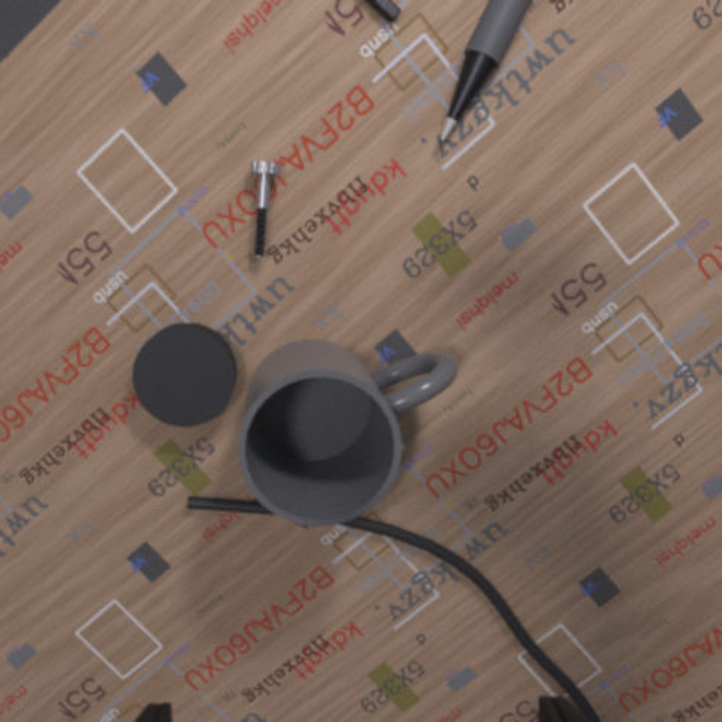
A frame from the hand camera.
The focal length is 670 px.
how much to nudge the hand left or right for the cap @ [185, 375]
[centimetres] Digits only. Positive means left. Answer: 6.5
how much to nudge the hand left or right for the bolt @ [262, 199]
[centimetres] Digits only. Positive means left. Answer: 2.7
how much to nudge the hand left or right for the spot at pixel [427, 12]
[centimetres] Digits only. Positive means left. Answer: -5.1
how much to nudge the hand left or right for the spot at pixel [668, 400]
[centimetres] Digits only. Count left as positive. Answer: -18.6
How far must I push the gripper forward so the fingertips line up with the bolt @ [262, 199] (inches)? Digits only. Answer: 8.3
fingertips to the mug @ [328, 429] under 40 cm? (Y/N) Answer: Y.
